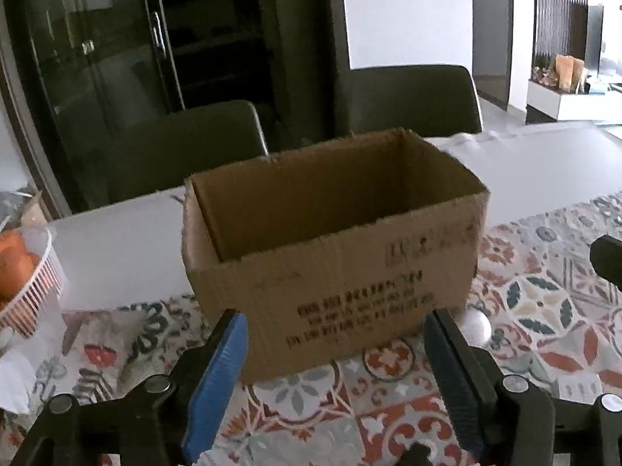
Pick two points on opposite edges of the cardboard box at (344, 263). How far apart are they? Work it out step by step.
Actual size ~ 20.2 cm
Edges: (315, 145), (365, 348)
Size in pixels = sqrt((365 - 315)**2 + (348 - 145)**2) = 209 px
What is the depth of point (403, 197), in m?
0.413
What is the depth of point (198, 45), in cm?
132.5
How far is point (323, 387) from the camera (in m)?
0.299
